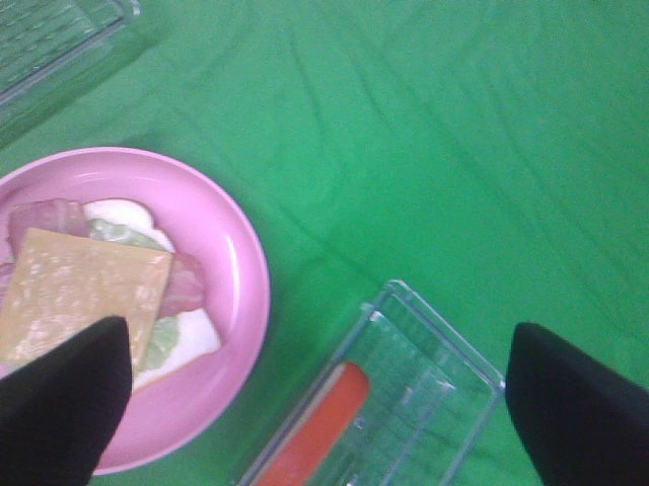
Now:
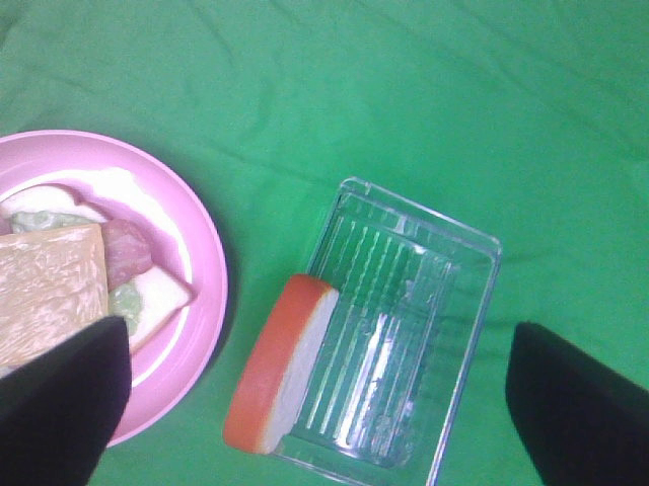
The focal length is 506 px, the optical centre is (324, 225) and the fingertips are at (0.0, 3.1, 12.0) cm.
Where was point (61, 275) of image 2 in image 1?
[118, 291]
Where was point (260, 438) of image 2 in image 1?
out of view
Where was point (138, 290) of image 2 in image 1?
[179, 325]
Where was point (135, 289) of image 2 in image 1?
[176, 324]
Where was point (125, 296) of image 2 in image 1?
[165, 328]
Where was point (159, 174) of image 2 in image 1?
[237, 224]
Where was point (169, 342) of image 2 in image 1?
[185, 383]
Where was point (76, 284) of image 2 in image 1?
[129, 303]
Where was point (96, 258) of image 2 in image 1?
[156, 285]
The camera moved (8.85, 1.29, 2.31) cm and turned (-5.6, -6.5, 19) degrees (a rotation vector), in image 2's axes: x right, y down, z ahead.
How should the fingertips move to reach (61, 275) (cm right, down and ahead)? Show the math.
In image 1: (118, 291)
Lens distortion: small
Corrected for the turn = (118, 291) rotated by (5.6, 6.5, -19) degrees = (206, 292)
Disparity in x = 206 - 61 = 145 px
Pixels from centre = 206 - 324 = -118 px
Depth = (focal length × move right - pixels from centre × move ahead) / disparity = (506 × 8.85 - (-118) × 2.31) / 145 = (4478.1 - (-272.58)) / 145 = 4750.68 / 145 = 32.8 cm
Right of the camera ≈ -16.9 cm
Down from the camera ≈ 3.2 cm
From the fingertips = (right, down, depth) - fingertips = (-16.9, 3.2, 32.8) - (0.0, 3.1, 12.0) = (-16.9, 0.1, 20.8) cm
Would closing now pinch that exact spot? no
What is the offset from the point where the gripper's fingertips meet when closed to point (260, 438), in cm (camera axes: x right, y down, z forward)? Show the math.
In image 1: out of view, so can't triangulate
Estimated depth ≈ 25.3 cm
Right of the camera = (x - centre x) × depth / focal length = (260 - 324) × 25.3 / 506 = -3.2 cm
Down from the camera = (y - centre y) × depth / focal length = (438 - 225) × 25.3 / 506 = 10.7 cm
From the fingertips = (right, down, depth) - fingertips = (-3.2, 10.7, 25.3) - (0.0, 3.1, 12.0) = (-3.2, 7.6, 13.3) cm
Would closing now pinch that exact spot? no
